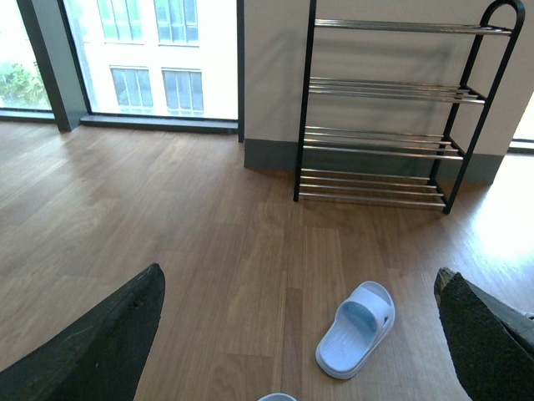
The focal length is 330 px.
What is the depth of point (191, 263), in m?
0.84
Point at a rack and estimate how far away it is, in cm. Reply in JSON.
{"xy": [314, 183], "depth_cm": 120.0}
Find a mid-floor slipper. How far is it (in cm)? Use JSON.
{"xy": [364, 319], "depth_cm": 65.4}
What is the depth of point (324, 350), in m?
0.62
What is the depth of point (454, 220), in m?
1.00
